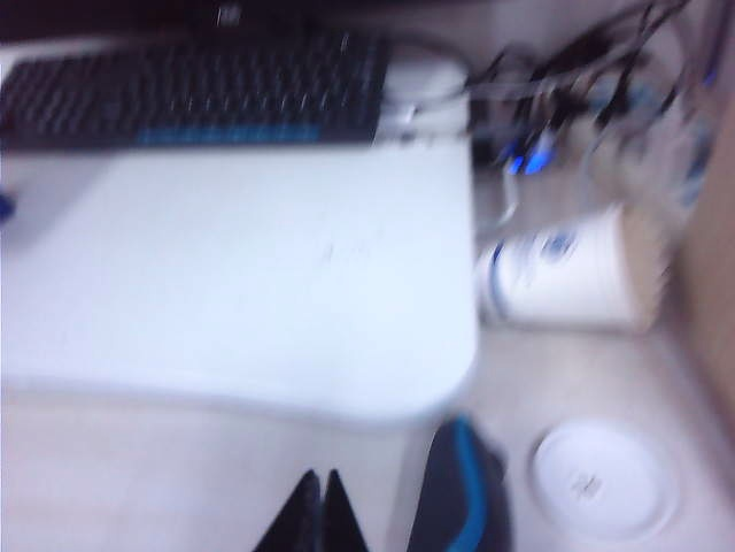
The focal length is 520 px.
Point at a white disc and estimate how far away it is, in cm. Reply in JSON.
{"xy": [602, 465], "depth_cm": 28.9}
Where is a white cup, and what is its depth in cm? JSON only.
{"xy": [564, 276], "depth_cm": 30.8}
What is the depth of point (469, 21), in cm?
55.0
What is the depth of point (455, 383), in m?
0.28
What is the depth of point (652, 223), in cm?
32.6
